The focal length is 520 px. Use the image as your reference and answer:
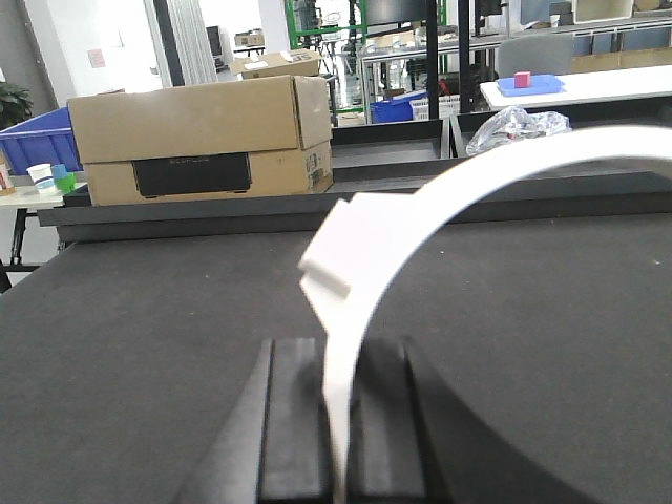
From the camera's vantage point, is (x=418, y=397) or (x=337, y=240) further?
(x=337, y=240)

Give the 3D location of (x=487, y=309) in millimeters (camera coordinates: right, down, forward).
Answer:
(201, 98, 688)

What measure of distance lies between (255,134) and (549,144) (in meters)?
0.90

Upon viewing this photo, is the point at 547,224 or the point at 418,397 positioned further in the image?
the point at 547,224

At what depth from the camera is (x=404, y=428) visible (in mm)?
82

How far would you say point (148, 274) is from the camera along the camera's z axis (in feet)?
3.02

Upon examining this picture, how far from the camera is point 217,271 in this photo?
89.8 cm

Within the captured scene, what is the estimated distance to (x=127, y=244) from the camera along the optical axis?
3.508 ft

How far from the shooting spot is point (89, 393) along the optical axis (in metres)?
0.64

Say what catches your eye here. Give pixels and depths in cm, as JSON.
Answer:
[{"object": "pink cube", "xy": [523, 81], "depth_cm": 207.6}, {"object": "white curved PVC pipe", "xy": [420, 210], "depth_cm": 9.5}]

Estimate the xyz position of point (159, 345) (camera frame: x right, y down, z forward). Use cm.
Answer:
(-24.2, 15.2, 71.4)

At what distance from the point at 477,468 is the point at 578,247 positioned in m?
0.81

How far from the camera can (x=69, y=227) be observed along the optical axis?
109.2 centimetres

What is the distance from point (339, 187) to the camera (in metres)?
1.20

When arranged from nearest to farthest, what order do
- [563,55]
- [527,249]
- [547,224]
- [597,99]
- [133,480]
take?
[133,480], [527,249], [547,224], [597,99], [563,55]

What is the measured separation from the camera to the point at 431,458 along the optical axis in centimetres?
7.3

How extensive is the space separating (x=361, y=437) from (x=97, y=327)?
0.80 m

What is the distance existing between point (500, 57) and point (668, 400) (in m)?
2.55
